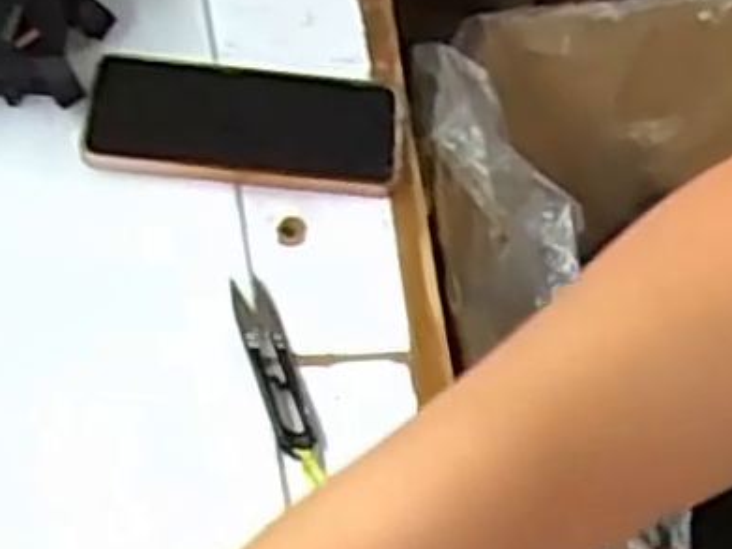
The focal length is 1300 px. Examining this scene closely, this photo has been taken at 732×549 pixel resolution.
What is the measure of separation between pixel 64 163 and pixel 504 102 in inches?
17.76

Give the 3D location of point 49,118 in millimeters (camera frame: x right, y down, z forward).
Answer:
(-168, -83, 689)

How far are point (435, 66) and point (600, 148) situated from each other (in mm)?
220

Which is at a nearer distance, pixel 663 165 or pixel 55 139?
pixel 55 139

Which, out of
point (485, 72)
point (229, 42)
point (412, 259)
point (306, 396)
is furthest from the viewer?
point (485, 72)

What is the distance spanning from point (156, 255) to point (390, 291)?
0.397ft

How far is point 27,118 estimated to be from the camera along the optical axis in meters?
0.692

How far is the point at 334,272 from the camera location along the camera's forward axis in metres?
0.657

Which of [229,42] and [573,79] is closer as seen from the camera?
[229,42]

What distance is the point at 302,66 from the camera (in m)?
0.735

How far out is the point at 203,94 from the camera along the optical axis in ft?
2.398

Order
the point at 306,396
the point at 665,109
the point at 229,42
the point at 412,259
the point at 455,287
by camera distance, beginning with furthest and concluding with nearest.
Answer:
the point at 665,109 > the point at 455,287 > the point at 229,42 > the point at 412,259 > the point at 306,396

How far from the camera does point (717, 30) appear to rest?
108.7cm

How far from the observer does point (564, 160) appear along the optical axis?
112.4 cm

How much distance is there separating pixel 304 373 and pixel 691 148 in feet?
2.217

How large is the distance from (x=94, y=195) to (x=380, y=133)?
16.5 cm

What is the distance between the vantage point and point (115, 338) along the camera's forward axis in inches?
25.66

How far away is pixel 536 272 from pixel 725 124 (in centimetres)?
42.1

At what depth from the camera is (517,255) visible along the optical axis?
0.833m

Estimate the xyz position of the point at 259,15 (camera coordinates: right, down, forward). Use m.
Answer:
(-0.062, -0.149, 0.750)

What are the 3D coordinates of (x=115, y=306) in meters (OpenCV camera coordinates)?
(-0.127, 0.016, 0.656)

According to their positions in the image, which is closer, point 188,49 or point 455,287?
point 188,49

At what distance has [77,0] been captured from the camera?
0.725 meters
